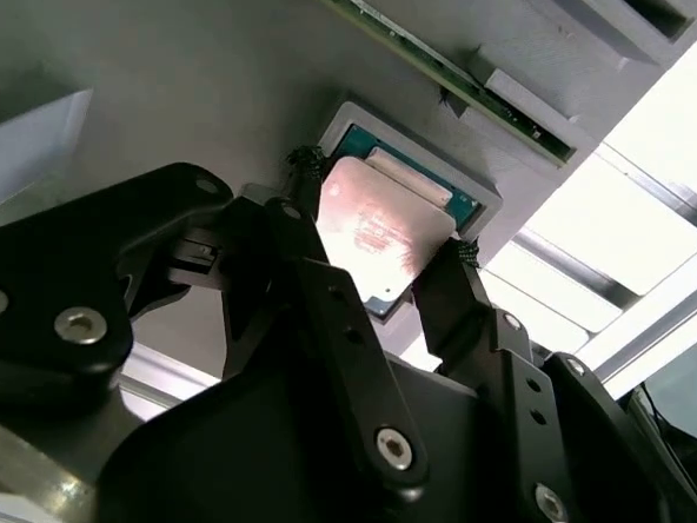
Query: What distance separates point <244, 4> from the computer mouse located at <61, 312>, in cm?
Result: No computer mouse in view, so I can't say.
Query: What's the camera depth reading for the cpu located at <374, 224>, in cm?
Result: 14.2 cm
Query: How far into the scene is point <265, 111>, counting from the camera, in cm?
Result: 14.2 cm
